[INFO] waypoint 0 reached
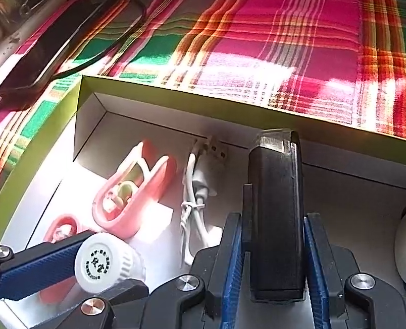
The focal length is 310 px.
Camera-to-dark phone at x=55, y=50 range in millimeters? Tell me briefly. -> Somewhere near 257 mm.
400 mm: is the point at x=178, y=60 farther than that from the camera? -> no
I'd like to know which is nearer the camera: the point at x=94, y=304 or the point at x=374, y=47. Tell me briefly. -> the point at x=94, y=304
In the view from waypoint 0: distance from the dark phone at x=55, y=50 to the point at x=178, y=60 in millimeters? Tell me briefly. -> ~138 mm
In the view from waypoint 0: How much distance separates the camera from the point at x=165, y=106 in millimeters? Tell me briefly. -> 157 mm.
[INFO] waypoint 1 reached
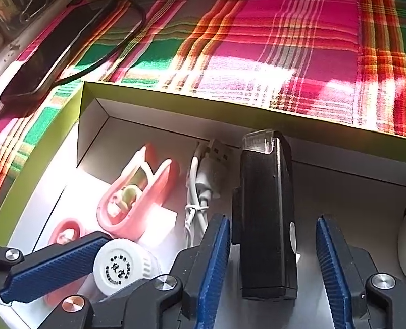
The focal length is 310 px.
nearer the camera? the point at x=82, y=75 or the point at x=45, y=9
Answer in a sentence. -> The point at x=82, y=75 is closest.
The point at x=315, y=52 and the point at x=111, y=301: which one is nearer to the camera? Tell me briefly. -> The point at x=111, y=301, it seems.
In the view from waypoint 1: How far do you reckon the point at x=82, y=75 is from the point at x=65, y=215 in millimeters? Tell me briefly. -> About 133 mm.
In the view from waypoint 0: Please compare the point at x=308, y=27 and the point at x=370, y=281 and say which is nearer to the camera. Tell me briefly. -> The point at x=370, y=281, I think.
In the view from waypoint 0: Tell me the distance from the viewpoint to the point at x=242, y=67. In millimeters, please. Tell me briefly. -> Roughly 186 mm.
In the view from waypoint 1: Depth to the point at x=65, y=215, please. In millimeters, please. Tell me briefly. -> Maybe 171 mm.
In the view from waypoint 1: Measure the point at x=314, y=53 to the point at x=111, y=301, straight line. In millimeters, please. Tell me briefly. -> Looks like 180 mm.
